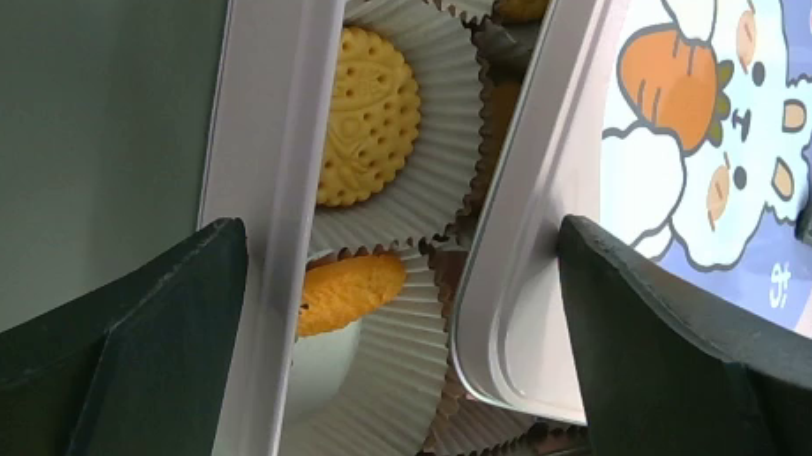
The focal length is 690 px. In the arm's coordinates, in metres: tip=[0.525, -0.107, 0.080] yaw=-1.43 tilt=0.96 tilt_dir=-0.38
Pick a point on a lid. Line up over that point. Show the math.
Lid: pixel (687, 108)
Spot straight below the gripper: (319, 211)
Gap right in the picture ≈ 0.082 m
Gap up in the picture ≈ 0.027 m
Picture right, in the arm's axes = (cos(yaw), sin(yaw)) = (cos(-1.43), sin(-1.43)) = (0.140, -0.990)
Picture up, in the arm's axes = (-sin(yaw), cos(yaw)) = (0.990, 0.140)
Move = gap right × picture right + gap up × picture up = 0.082 × (0.140, -0.990) + 0.027 × (0.990, 0.140) = (0.038, -0.077) m
New position = tip + move = (0.525, -0.107) + (0.038, -0.077) = (0.563, -0.184) m
Distance to move = √(0.038² + (-0.077)²) = 0.086 m
Lined up already (within 0.02 m)? 0.086 ≥ 0.02, so no
